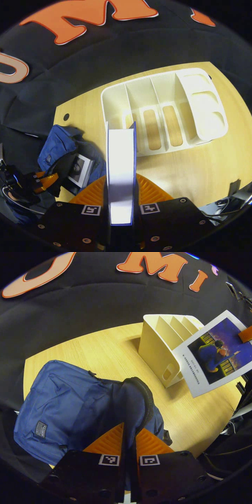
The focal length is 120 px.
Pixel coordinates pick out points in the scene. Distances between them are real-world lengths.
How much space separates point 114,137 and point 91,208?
8.9cm

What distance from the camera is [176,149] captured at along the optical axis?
365mm

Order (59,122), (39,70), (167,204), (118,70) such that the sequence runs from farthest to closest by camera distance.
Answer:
(59,122)
(118,70)
(39,70)
(167,204)

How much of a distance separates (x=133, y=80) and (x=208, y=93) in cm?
23.1

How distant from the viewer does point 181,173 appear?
0.330 metres

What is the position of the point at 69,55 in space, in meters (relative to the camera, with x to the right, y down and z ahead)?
(-0.207, -0.309, 0.307)

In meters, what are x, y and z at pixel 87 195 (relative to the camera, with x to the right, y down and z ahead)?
(-0.036, 0.075, 0.083)

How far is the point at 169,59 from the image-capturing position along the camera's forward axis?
0.438m

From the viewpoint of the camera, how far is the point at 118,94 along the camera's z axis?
14.49 inches

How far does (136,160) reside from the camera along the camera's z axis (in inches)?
4.80

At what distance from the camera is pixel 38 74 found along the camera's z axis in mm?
350

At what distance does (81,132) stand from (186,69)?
0.536 metres

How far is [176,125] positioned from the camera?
394 millimetres

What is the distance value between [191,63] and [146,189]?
69.9cm

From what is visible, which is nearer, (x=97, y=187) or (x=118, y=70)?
(x=97, y=187)

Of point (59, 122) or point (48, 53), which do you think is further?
point (59, 122)

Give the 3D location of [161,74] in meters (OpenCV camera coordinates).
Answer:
(0.106, -0.172, 0.288)

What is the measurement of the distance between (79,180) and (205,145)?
20.87 inches

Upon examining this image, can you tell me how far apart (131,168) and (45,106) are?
0.833 metres

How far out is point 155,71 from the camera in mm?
524

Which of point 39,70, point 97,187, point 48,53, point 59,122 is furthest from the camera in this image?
point 59,122

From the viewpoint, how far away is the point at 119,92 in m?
0.361

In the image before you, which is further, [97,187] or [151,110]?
[151,110]
